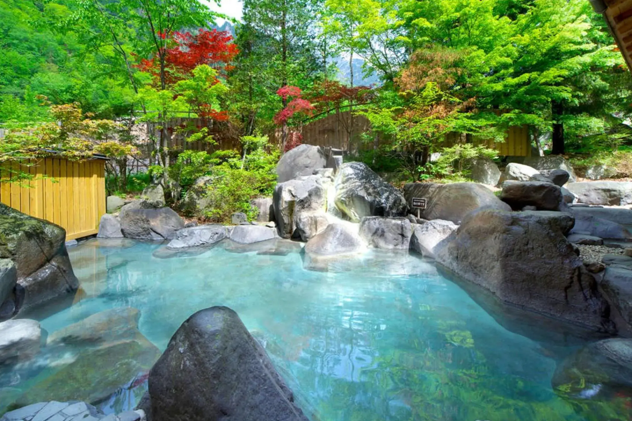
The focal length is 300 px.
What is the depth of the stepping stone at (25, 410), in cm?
212.7
